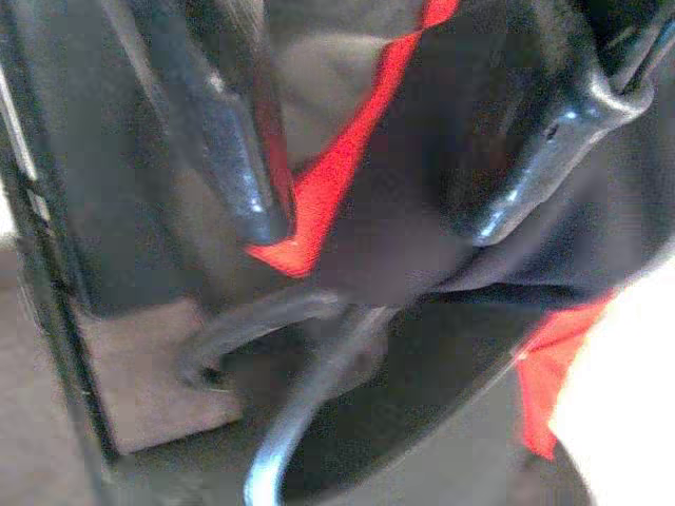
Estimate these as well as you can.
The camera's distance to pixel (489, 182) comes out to 7.9 centimeters.
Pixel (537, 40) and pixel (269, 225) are 5.4 centimeters apart.
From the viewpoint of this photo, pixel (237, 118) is 6.0 centimeters away.
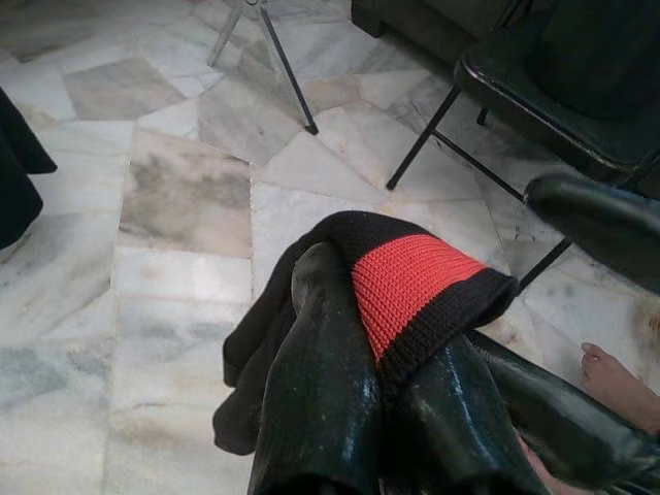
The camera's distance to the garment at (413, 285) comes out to 6.7 centimeters.
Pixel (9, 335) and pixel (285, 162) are 70.8 centimeters apart.
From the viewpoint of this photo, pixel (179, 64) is 122.7 centimeters away.
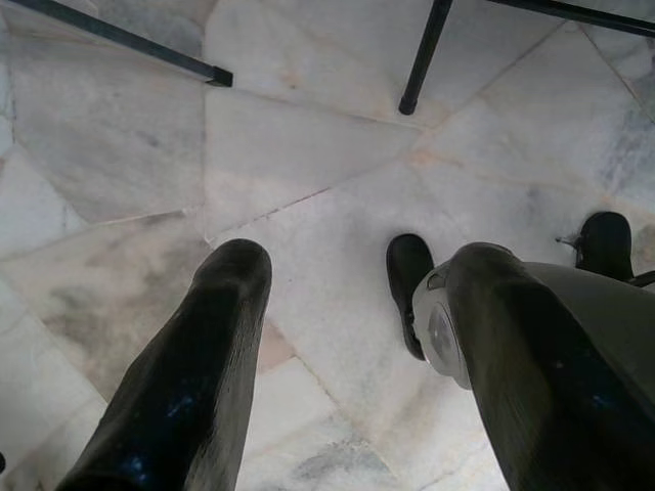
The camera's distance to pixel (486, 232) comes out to 61.1 centimeters.
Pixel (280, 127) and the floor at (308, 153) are 5.7 centimeters apart.
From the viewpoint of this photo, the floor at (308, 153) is 61.0 centimeters away.
